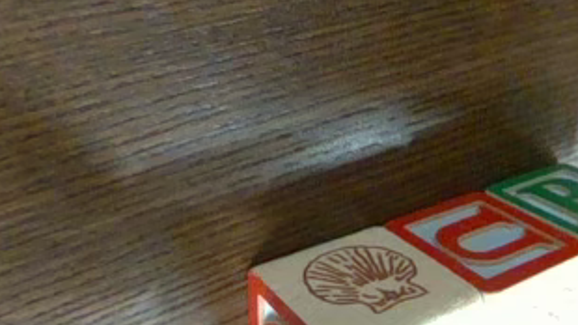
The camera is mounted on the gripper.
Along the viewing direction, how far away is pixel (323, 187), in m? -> about 0.116 m
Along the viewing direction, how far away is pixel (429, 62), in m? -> about 0.119 m
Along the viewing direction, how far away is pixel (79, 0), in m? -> about 0.082 m
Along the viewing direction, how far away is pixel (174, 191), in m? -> about 0.099 m
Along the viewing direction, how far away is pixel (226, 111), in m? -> about 0.099 m
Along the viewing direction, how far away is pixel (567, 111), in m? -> about 0.148 m
